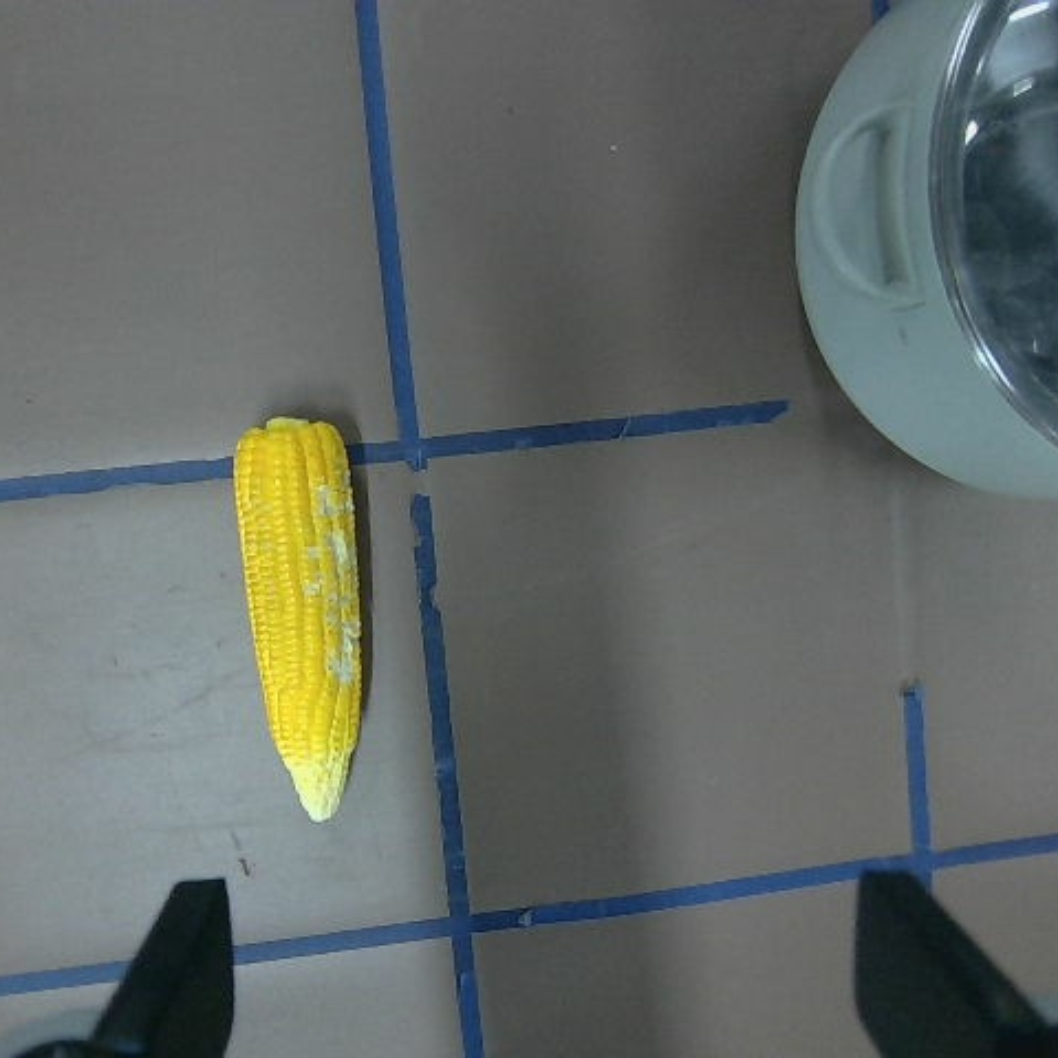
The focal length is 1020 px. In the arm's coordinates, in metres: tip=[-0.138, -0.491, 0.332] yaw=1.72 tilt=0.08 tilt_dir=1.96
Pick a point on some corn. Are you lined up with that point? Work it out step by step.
Corn: at (289, 463)
Spot straight below the gripper: (425, 589)
Offset right in the image ≈ -0.061 m
Offset up in the image ≈ 0.064 m
Image right, in the arm's axes = (cos(yaw), sin(yaw)) = (cos(1.72), sin(1.72)) = (-0.149, 0.989)
Image up, in the arm's axes = (-sin(yaw), cos(yaw)) = (-0.989, -0.149)
Move = offset right * image right + offset up * image up = -0.061 * (-0.149, 0.989) + 0.064 * (-0.989, -0.149) = (-0.054, -0.070) m
Target = tip + move = (-0.138, -0.491) + (-0.054, -0.070) = (-0.192, -0.561) m
Distance to move = sqrt((-0.054)^2 + (-0.070)^2) = 0.088 m
Lined up (within 0.02 m)? 0.088 >= 0.02, so no
